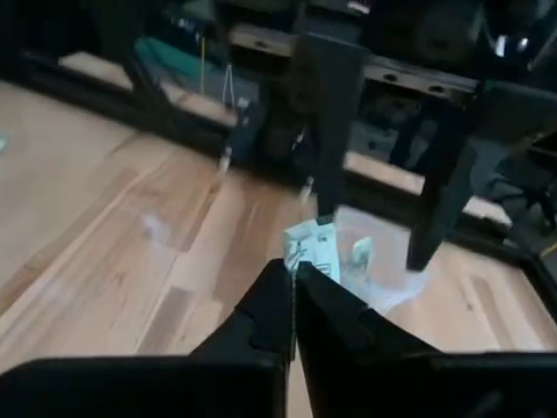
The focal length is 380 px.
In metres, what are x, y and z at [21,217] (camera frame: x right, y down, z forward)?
(-0.210, 0.007, 0.294)

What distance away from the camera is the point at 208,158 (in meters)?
0.470

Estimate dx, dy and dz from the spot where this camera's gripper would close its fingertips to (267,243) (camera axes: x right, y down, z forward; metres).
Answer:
(-0.016, 0.015, 0.266)

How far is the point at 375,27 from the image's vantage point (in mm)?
153

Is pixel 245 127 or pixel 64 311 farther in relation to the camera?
pixel 245 127

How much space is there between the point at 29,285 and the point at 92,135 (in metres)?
0.228

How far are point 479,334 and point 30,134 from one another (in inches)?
19.82

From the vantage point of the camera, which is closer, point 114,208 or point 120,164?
point 114,208

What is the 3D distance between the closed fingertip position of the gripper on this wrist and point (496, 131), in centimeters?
9.8

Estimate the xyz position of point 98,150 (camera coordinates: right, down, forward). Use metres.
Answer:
(-0.200, -0.065, 0.404)

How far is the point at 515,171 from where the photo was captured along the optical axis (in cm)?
319.9

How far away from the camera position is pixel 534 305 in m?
0.444

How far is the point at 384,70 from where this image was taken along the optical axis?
0.539 feet

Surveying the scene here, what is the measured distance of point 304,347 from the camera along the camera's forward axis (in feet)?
0.285

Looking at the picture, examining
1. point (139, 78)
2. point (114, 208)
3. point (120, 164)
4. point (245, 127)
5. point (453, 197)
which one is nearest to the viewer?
point (453, 197)

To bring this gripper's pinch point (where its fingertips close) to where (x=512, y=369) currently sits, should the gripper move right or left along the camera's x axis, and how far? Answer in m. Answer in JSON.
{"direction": "right", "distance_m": 0.017}

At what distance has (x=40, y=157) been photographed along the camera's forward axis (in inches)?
14.24

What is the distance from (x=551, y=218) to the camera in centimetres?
289.3

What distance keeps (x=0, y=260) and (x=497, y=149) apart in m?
0.310

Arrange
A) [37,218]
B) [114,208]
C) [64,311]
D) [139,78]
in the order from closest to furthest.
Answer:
1. [64,311]
2. [37,218]
3. [114,208]
4. [139,78]

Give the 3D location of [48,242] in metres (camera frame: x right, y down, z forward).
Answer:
(-0.182, 0.026, 0.285)

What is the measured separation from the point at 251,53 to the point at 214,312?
0.192 meters

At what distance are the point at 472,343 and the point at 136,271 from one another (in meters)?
0.310

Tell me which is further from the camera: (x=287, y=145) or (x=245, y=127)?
(x=245, y=127)

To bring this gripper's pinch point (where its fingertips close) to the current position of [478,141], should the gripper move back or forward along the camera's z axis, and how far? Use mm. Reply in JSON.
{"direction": "forward", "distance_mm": 39}

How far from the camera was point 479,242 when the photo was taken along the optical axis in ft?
1.639

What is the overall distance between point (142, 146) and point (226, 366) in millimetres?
446
